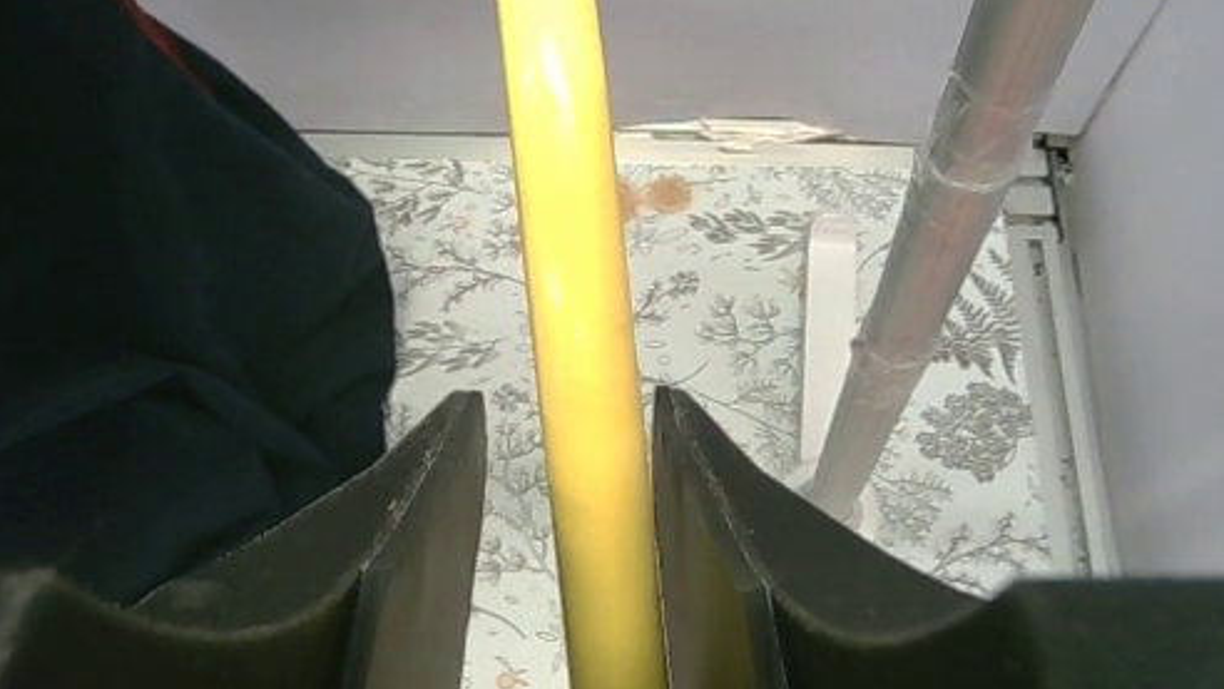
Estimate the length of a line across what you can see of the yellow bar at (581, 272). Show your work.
Physical span ≈ 1.2 cm
Endpoints: (529, 278), (625, 268)
Span in the image = √((625 − 529)² + (278 − 268)²) = 97 px
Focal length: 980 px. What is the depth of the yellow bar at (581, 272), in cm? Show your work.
Depth = focal length × physical span / span in the image = 980 × 1.2 / 97 = 12.1 cm
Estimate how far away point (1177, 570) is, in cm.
49.7
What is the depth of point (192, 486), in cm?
48.4
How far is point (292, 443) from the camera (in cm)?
50.9
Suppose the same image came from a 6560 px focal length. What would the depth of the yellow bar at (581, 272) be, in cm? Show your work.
Depth = focal length × physical span / span in the image = 6560 × 1.2 / 97 = 81.2 cm
